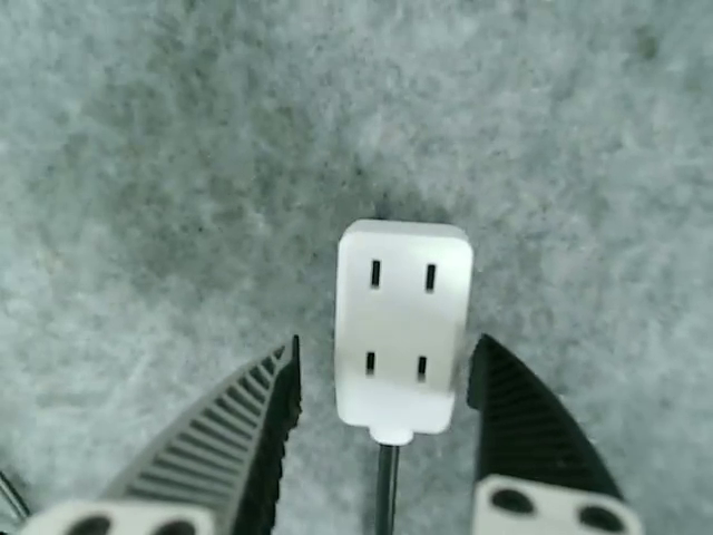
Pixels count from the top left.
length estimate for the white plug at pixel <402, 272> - 56 mm
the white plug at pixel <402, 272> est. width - 30 mm
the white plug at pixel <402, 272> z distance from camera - 114 mm
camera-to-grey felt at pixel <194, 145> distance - 117 mm
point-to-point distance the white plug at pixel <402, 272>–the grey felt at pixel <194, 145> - 56 mm
